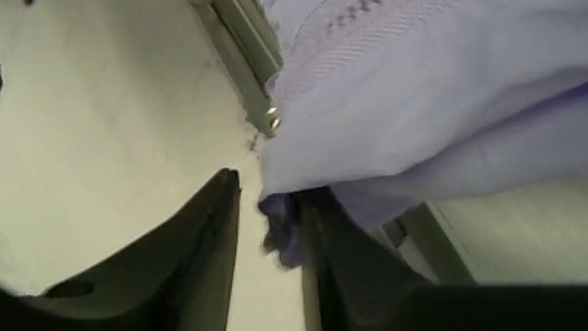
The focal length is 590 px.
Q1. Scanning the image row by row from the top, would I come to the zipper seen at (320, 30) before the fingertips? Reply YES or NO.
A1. YES

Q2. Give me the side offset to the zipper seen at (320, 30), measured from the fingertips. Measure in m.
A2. Right: 0.013 metres

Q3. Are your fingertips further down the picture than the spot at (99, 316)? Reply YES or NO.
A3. NO

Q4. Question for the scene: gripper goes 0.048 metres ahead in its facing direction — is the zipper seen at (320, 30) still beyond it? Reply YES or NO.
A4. NO

